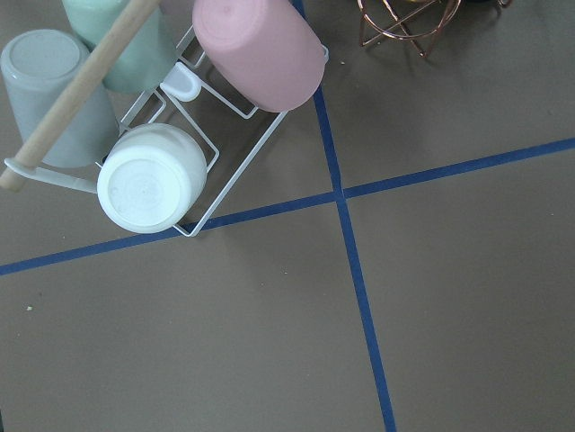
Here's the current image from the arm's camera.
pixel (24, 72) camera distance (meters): 0.27
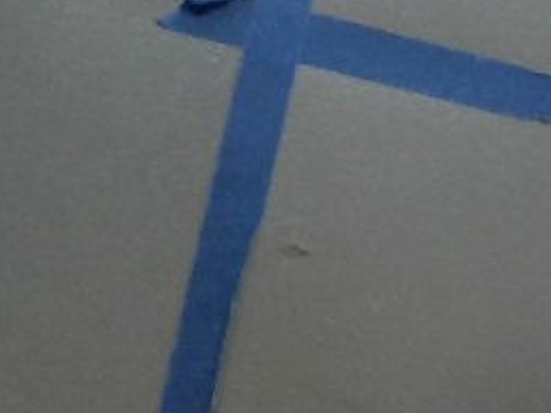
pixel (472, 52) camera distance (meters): 0.18
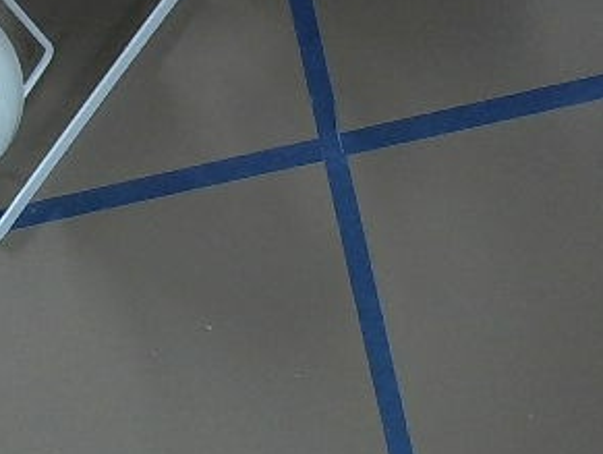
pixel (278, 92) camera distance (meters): 0.40
